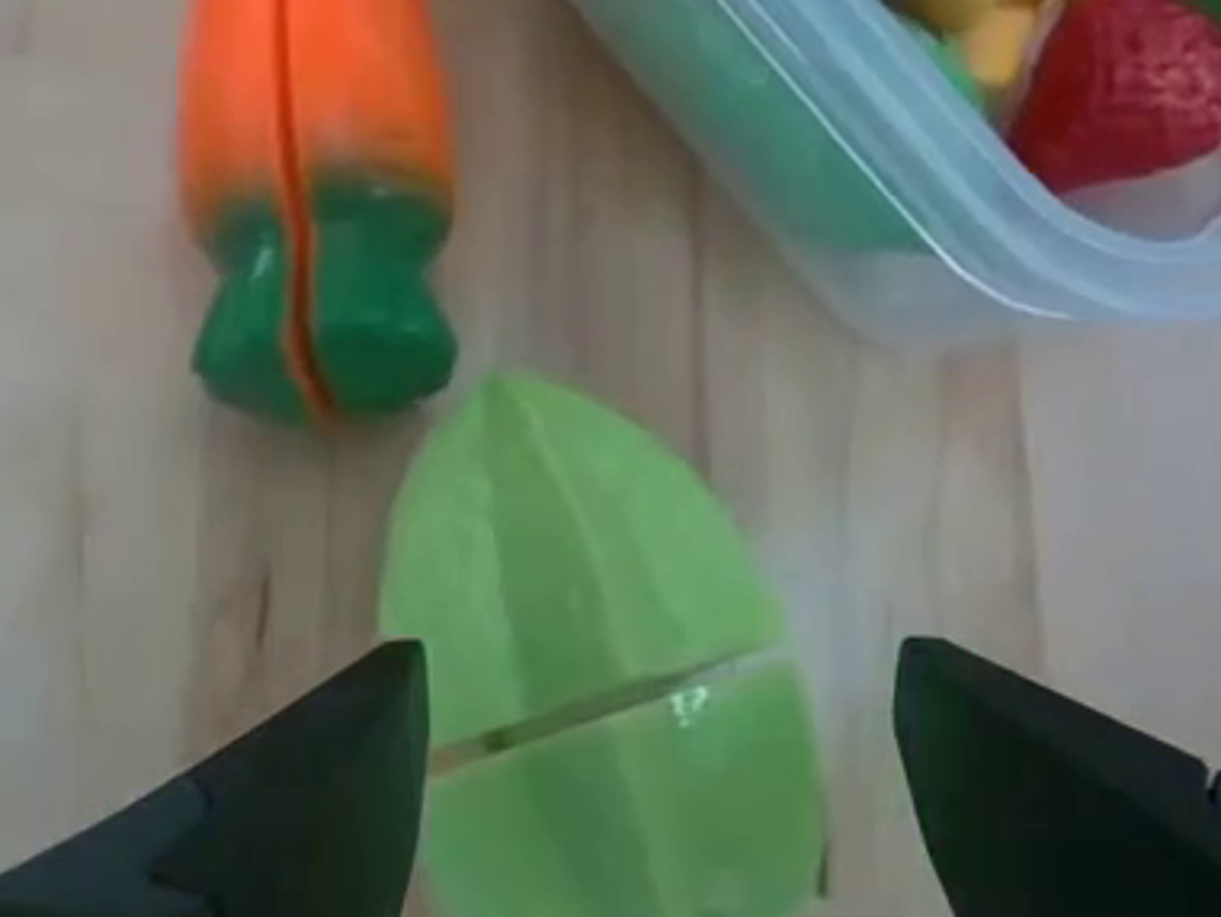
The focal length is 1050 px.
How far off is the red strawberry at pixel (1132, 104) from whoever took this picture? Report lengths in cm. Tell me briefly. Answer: Estimated at 16 cm.
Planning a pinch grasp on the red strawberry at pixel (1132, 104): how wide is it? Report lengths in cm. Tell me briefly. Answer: Close to 3 cm.
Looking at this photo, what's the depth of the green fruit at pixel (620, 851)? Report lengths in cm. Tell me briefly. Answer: About 12 cm from the camera.
